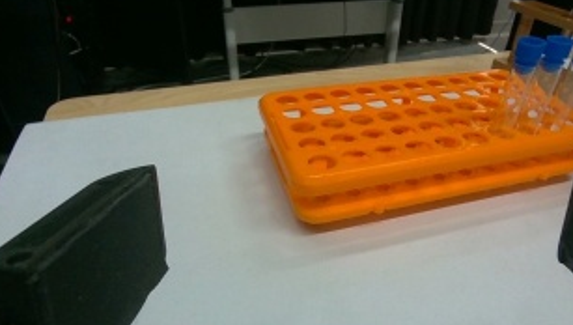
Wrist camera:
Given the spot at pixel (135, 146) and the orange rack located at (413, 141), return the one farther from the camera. spot at pixel (135, 146)
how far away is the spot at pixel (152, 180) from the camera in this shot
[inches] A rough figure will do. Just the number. 3
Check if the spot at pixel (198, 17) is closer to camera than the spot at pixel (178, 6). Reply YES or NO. NO
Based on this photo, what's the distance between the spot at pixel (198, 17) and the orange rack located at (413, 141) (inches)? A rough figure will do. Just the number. 80
